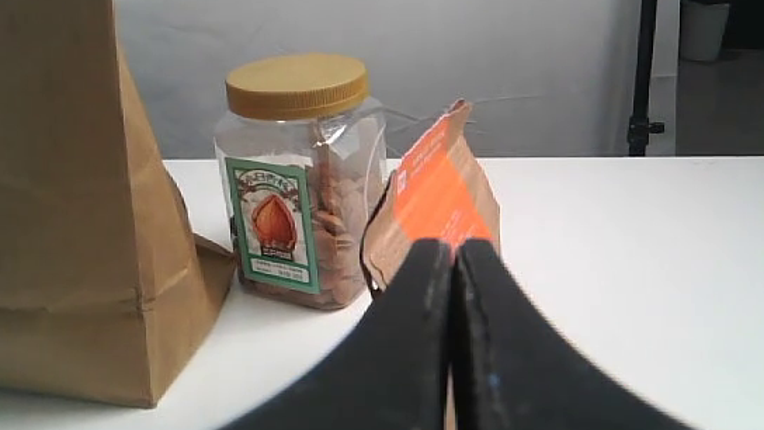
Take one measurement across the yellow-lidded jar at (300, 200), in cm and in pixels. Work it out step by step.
Physical span ~ 17.9 cm
Opposite edges: (300, 55), (300, 304)
Span in pixels = 304 - 55 = 249 px
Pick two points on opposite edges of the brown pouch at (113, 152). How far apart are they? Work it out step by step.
Physical span ~ 23.0 cm
Opposite edges: (113, 9), (113, 402)
Span in pixels = 402 - 9 = 393 px
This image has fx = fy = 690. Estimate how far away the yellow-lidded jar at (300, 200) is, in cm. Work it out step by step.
Depth = focal length * physical span / span in pixels = 690 * 17.9 / 249 = 49.6 cm
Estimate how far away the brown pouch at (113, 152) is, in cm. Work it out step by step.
Depth = focal length * physical span / span in pixels = 690 * 23.0 / 393 = 40.4 cm
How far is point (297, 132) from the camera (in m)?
0.452
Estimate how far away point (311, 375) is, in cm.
7.3
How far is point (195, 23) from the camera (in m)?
0.949
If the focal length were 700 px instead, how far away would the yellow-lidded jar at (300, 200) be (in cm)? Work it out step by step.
Depth = focal length * physical span / span in pixels = 700 * 17.9 / 249 = 50.3 cm
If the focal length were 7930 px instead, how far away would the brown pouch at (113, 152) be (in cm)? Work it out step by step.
Depth = focal length * physical span / span in pixels = 7930 * 23.0 / 393 = 464.1 cm
